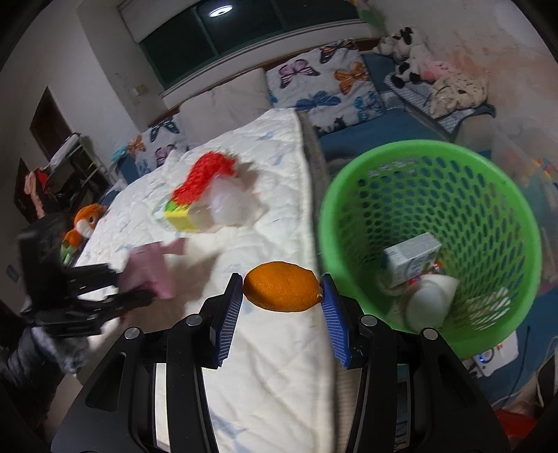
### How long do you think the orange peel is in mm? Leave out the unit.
45

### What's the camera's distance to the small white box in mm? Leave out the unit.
302

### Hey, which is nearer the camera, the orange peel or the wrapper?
orange peel

